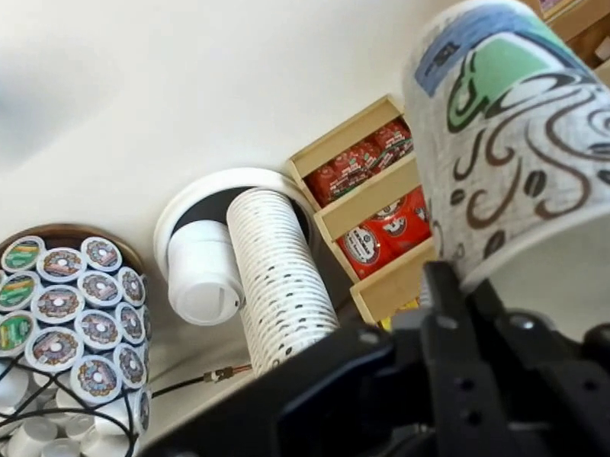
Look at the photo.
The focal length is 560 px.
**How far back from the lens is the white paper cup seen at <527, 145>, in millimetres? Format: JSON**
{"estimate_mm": 142}

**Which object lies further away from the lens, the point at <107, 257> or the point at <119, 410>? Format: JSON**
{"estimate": "point at <107, 257>"}

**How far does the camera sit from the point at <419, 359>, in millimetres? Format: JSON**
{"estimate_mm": 119}

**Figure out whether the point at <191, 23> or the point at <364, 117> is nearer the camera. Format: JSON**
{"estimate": "point at <191, 23>"}

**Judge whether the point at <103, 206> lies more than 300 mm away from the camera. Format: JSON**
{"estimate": true}

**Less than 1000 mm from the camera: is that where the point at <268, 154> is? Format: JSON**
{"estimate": true}

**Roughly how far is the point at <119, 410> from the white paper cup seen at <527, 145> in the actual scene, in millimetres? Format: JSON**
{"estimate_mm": 533}

